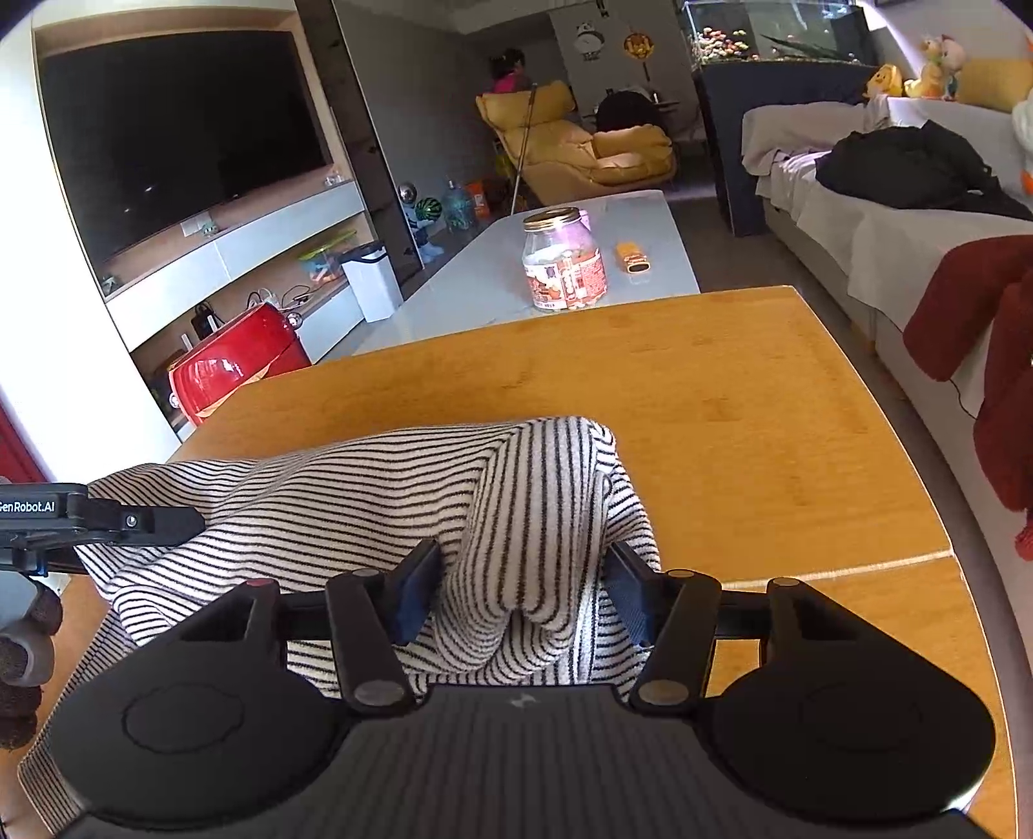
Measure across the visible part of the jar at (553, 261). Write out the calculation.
True size ≈ 11.8 cm
Edge pixels: (523, 269), (599, 250)
Size in the image = sqrt((599 - 523)^2 + (269 - 250)^2) = 78 px
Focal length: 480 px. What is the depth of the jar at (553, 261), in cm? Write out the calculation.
Depth = focal length * true size / size in the image = 480 * 11.8 / 78 = 72.6 cm
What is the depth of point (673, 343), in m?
0.303
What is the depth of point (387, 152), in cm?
286.9
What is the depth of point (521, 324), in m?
0.395
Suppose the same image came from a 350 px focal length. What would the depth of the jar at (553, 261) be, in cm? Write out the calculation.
Depth = focal length * true size / size in the image = 350 * 11.8 / 78 = 52.9 cm
